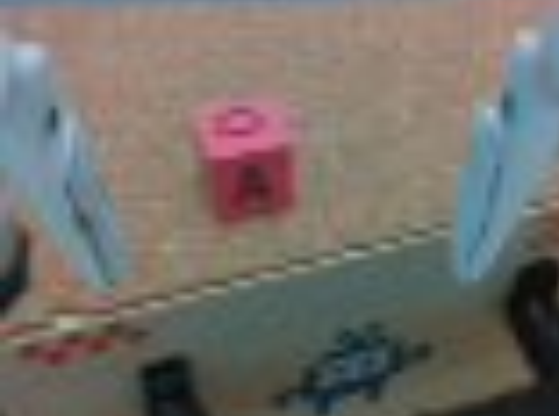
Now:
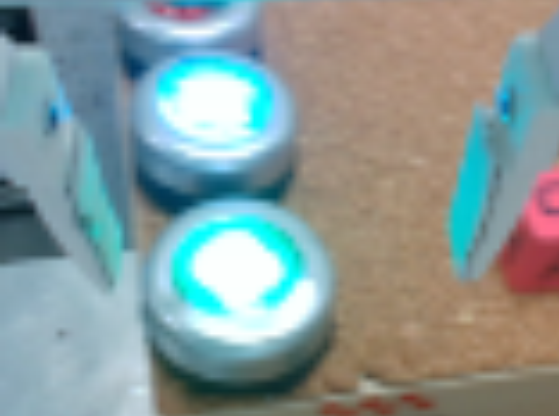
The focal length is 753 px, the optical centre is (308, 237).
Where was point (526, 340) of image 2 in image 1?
[227, 259]
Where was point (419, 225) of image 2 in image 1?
[133, 174]
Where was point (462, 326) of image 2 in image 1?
[165, 255]
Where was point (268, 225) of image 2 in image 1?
out of view
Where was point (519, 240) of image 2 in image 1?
[206, 165]
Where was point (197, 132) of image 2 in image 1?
out of view
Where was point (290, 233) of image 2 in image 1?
out of view
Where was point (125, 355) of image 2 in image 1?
out of view
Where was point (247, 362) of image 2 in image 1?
out of view
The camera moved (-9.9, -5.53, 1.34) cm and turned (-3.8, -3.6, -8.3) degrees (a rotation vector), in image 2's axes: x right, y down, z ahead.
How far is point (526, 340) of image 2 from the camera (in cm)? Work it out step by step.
In image 1: (227, 259)
Lens distortion: small
Corrected for the turn = (227, 259) rotated by (3.8, 3.6, 8.3) degrees = (276, 201)
Shift in x = 276 - 526 = -250 px
Pixels from centre = 276 - 308 = -32 px
Depth = (focal length · move right - pixels from centre · move ahead) / shift = (753 · (-9.9) - (-32) · 1.34) / (-250) = (-7454.7 - (-42.88)) / (-250) = -7411.82 / (-250) = 29.6 cm
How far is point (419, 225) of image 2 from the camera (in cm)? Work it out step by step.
In image 1: (133, 174)
Lens distortion: small
Corrected for the turn = (133, 174) rotated by (3.8, 3.6, 8.3) degrees = (195, 103)
Shift in x = 195 - 419 = -224 px
Pixels from centre = 195 - 308 = -113 px
Depth = (focal length · move right - pixels from centre · move ahead) / shift = (753 · (-9.9) - (-113) · 1.34) / (-224) = (-7454.7 - (-151.42)) / (-224) = -7303.28 / (-224) = 32.6 cm
